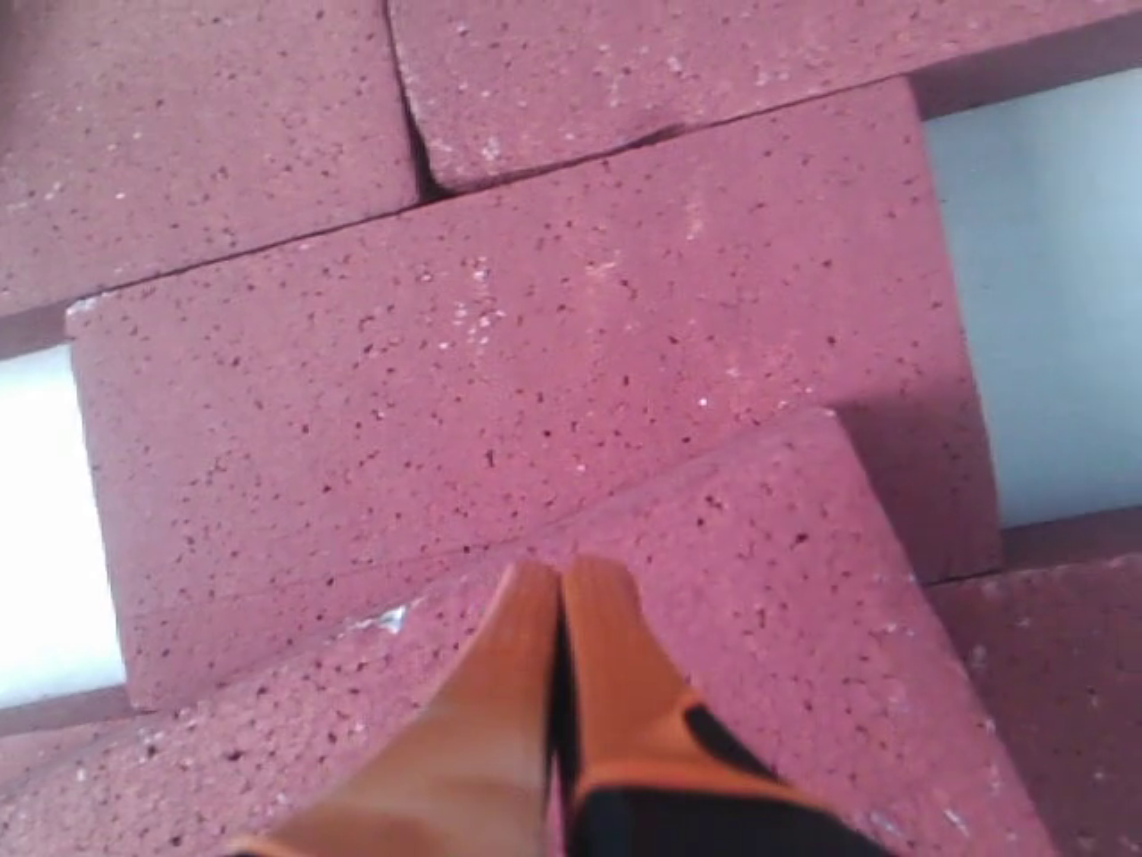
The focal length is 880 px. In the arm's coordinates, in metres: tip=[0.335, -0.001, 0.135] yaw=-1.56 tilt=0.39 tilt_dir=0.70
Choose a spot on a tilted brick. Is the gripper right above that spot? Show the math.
Tilted brick: pixel (752, 607)
Where the gripper would land: (627, 542)
Error right in the image: about 0.024 m
Error up in the image: about -0.010 m
Image right, in the arm's axes = (cos(yaw), sin(yaw)) = (cos(-1.56), sin(-1.56)) = (0.011, -1.000)
Image up, in the arm's axes = (-sin(yaw), cos(yaw)) = (1.000, 0.011)
Move = error right * image right + error up * image up = 0.024 * (0.011, -1.000) + (-0.010) * (1.000, 0.011) = (-0.010, -0.024) m
Goal = tip + move = (0.335, -0.001) + (-0.010, -0.024) = (0.325, -0.025) m
Distance to move = sqrt((-0.010)^2 + (-0.024)^2) = 0.026 m
Lined up (within 0.02 m)? 0.026 >= 0.02, so no
